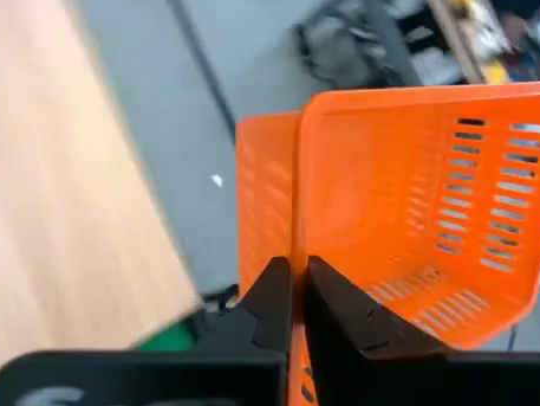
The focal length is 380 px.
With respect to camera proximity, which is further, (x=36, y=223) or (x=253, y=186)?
(x=36, y=223)

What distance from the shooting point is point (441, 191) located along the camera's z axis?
217 mm

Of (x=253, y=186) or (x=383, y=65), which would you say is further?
(x=383, y=65)

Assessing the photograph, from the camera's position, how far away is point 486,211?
20.4 centimetres

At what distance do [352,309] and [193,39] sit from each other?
2090 millimetres

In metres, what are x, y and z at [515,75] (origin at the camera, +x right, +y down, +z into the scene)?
(1.500, -0.780, 2.385)

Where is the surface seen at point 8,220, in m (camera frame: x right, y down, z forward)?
(-0.185, 0.013, 0.262)

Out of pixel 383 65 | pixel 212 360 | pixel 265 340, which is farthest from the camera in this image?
pixel 383 65

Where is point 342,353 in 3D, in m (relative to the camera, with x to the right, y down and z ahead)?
(0.012, 0.026, 0.066)

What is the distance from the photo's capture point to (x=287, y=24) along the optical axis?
8.911 feet

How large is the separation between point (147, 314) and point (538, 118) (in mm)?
294

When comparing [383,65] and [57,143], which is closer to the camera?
[57,143]

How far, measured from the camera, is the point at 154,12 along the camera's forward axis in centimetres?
179.9

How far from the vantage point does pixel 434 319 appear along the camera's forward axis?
18.9 cm

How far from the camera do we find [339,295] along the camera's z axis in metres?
0.079

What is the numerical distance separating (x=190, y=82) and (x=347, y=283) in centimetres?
187.6

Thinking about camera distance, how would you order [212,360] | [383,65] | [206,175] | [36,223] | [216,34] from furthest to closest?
[383,65]
[216,34]
[206,175]
[36,223]
[212,360]

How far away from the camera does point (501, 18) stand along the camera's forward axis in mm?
2490

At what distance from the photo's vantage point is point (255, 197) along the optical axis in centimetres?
13.3

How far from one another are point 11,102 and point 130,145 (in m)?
0.098

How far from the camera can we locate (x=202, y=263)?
1525 mm

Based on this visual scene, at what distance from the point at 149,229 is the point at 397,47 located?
2.516 m

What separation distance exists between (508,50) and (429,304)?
8.860 ft
